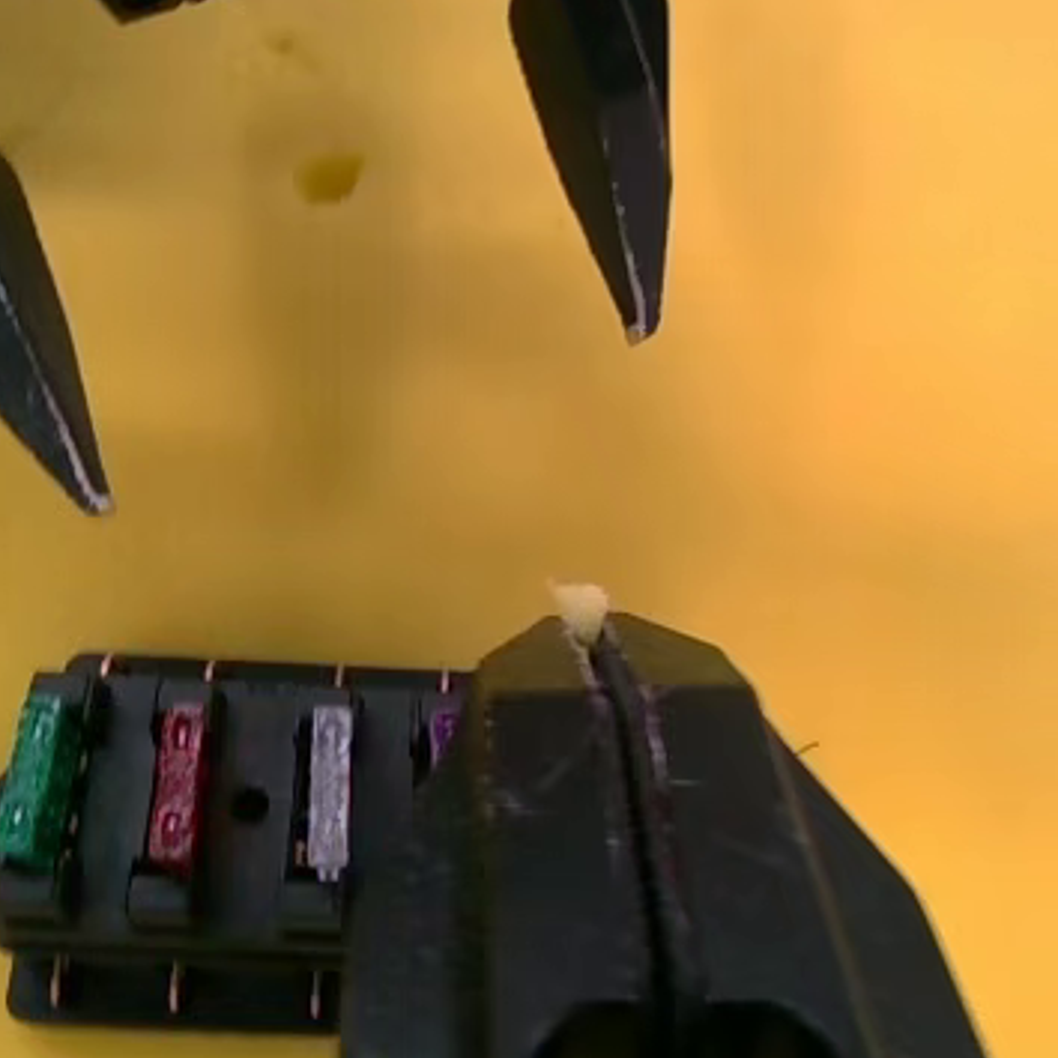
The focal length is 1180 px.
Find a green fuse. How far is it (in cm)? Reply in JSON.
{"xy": [37, 802], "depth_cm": 14.1}
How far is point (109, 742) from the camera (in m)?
0.15
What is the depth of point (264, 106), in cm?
22.3
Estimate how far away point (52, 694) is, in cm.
14.7
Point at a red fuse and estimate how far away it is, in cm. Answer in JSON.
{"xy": [180, 730], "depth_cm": 14.8}
